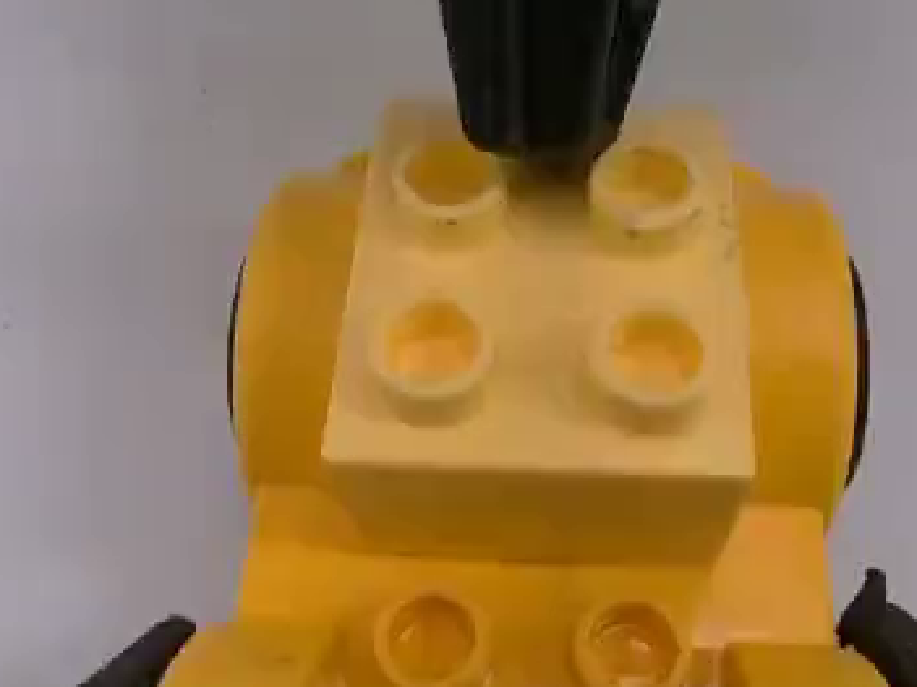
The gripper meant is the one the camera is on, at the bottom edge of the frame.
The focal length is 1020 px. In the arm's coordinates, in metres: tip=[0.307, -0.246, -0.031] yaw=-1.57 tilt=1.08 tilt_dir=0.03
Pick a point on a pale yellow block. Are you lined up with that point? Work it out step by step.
Pale yellow block: at (542, 419)
Spot straight below the gripper: (526, 667)
Offset right in the picture ≈ 0.003 m
Offset up in the picture ≈ 0.009 m
Picture right, in the arm's axes = (cos(yaw), sin(yaw)) = (cos(-1.57), sin(-1.57)) = (0.001, -1.000)
Picture up, in the arm's axes = (-sin(yaw), cos(yaw)) = (1.000, 0.001)
Move = offset right × picture right + offset up × picture up = 0.003 × (0.001, -1.000) + 0.009 × (1.000, 0.001) = (0.009, -0.003) m
Target = tip + move = (0.307, -0.246) + (0.009, -0.003) = (0.316, -0.249) m
Length of the move = √(0.009² + (-0.003)²) = 0.009 m
Lined up (within 0.02 m)? 0.009 < 0.02, so yes
